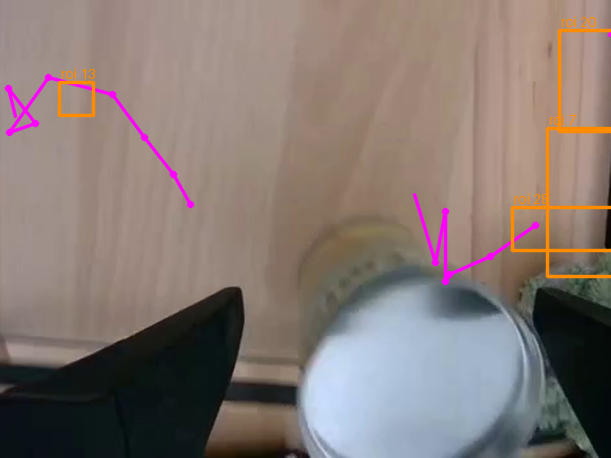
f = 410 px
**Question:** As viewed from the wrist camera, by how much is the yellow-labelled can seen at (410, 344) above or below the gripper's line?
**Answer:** 1.0 cm down

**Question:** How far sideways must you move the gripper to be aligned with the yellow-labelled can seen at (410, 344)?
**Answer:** 0.4 cm to the right

